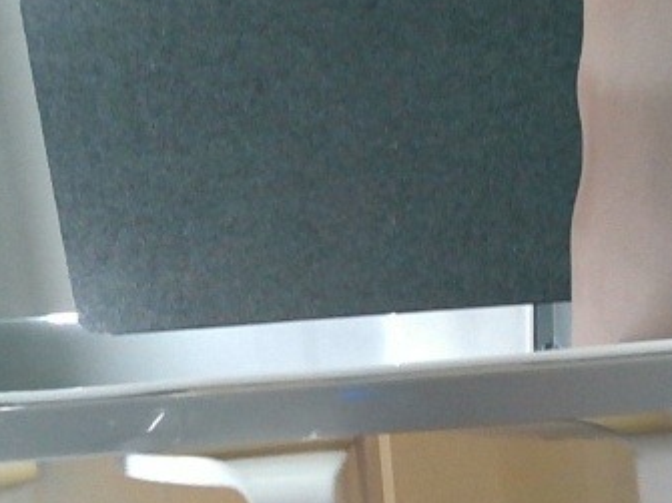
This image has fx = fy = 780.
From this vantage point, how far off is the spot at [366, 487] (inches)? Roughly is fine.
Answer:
6 inches.
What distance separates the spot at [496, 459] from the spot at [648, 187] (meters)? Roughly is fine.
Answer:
0.19 meters.
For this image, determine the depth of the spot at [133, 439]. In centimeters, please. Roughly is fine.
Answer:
14 centimeters.
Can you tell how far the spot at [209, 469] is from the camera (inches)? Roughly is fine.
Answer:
5 inches.
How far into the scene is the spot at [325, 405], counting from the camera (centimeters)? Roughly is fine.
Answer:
14 centimeters.
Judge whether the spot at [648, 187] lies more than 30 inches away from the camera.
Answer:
No.
